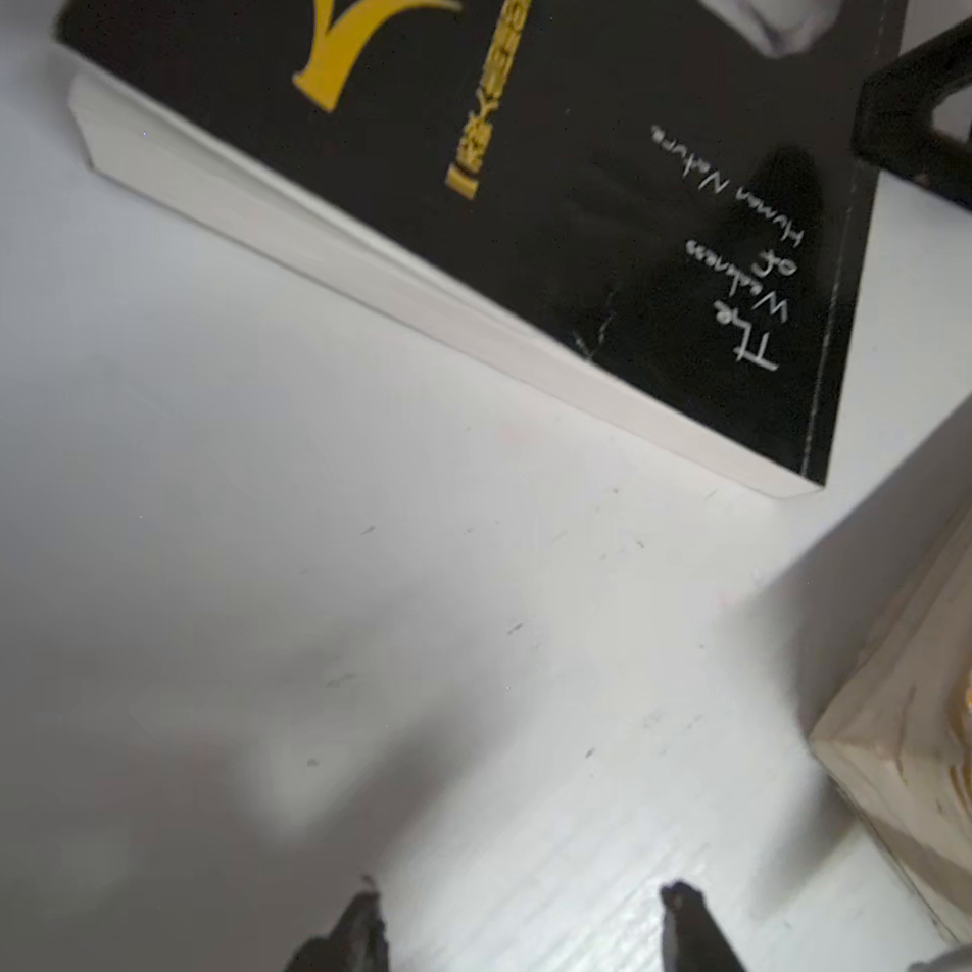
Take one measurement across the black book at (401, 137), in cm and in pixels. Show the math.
True span ~ 15.7 cm
Edges: (74, 83), (867, 215)
Span in pixels = sqrt((867 - 74)**2 + (215 - 83)**2) = 804 px
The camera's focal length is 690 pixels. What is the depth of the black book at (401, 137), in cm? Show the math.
Distance = focal length * true span / span in pixels = 690 * 15.7 / 804 = 13.5 cm
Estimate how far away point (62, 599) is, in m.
0.10
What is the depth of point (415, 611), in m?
0.12
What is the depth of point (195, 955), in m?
0.10
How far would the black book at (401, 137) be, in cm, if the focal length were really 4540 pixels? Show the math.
Distance = focal length * true span / span in pixels = 4540 * 15.7 / 804 = 88.7 cm
